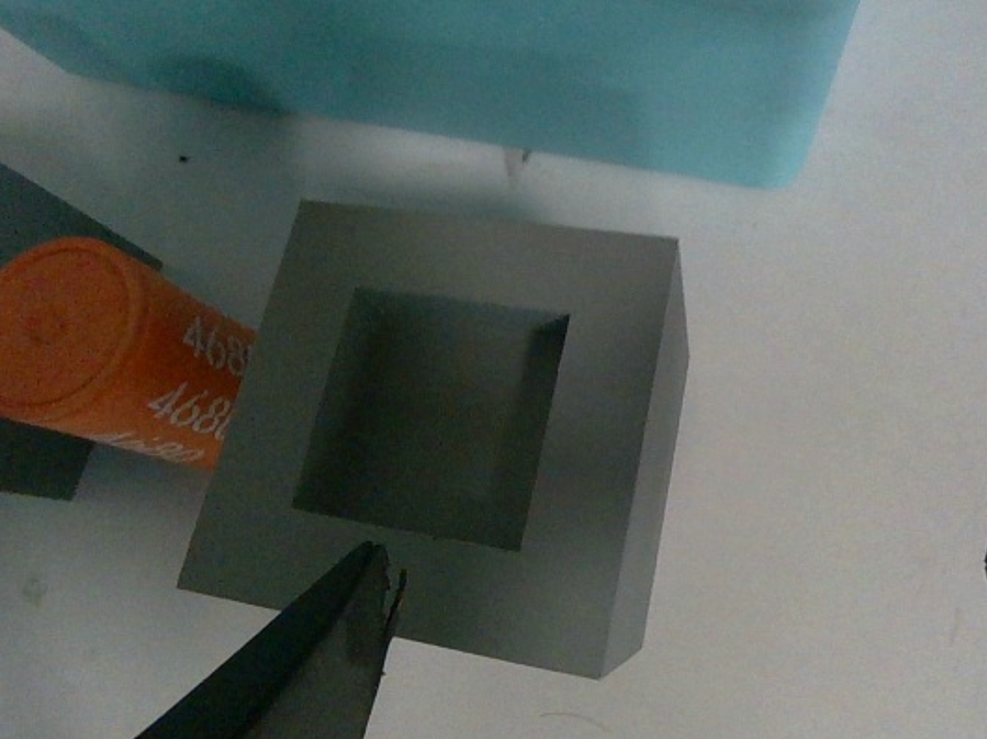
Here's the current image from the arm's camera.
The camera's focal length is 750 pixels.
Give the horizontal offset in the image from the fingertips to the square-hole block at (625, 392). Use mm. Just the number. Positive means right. -2
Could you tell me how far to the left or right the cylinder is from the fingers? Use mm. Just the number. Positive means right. -120
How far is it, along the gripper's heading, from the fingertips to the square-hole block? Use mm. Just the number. 56
